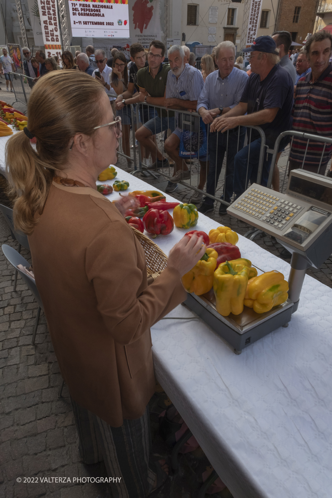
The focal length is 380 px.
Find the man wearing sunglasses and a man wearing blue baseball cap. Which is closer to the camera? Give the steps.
Man wearing sunglasses: at (154, 97), depth ~ 379.6 cm
Man wearing blue baseball cap: at (259, 112), depth ~ 270.0 cm
Comparison: 270.0 < 379.6
Closer: man wearing blue baseball cap
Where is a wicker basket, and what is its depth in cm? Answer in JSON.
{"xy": [152, 256], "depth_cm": 152.2}
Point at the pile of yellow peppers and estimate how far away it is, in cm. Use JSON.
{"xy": [234, 280], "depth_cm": 118.1}
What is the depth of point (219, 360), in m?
1.191
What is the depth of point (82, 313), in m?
0.978
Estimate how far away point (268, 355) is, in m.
1.193
